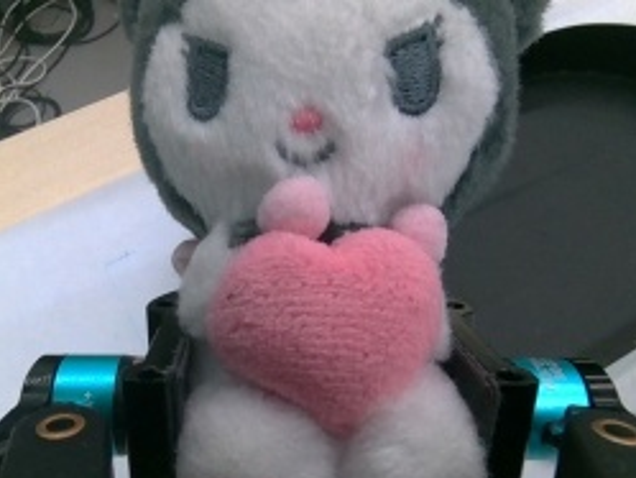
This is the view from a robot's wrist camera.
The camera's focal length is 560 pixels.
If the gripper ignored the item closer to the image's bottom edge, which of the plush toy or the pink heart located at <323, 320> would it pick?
the plush toy
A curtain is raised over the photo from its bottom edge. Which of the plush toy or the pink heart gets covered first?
the pink heart
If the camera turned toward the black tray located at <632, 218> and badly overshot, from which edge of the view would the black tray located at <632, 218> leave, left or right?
left
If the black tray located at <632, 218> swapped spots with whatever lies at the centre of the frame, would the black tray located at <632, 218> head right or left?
left
